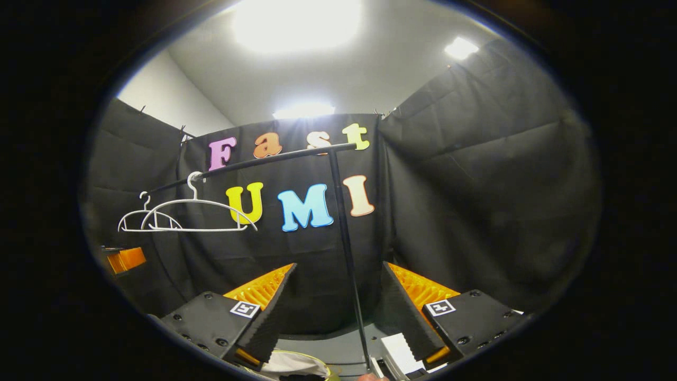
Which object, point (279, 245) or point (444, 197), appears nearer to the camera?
point (444, 197)

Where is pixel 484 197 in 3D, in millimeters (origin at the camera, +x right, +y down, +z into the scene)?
(563, 10, 490)

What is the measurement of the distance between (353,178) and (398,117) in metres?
0.63

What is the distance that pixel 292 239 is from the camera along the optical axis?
3.367ft

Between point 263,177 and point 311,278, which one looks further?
point 263,177

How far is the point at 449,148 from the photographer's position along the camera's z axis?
642mm

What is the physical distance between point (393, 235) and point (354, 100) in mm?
2794

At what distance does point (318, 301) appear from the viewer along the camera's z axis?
92.9 cm

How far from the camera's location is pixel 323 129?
51.98 inches

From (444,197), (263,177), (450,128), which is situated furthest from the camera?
(263,177)

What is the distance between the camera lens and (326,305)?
0.93m

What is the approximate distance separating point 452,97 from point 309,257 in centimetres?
131.8

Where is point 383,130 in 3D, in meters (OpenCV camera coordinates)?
(0.358, -0.596, 1.281)

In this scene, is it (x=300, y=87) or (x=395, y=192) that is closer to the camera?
(x=395, y=192)

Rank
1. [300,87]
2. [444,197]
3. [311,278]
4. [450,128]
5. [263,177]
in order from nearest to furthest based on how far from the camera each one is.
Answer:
[450,128]
[444,197]
[311,278]
[263,177]
[300,87]

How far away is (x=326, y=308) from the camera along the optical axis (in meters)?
0.93

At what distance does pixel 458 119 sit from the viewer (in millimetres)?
551

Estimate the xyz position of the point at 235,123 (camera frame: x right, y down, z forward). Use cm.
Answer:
(-224.1, -173.5, 282.0)

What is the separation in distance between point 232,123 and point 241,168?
11.710 ft

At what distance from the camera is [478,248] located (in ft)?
1.69

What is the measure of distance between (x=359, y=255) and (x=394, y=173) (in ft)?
2.18

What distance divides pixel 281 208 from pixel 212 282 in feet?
2.87

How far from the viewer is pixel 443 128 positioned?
0.66 meters
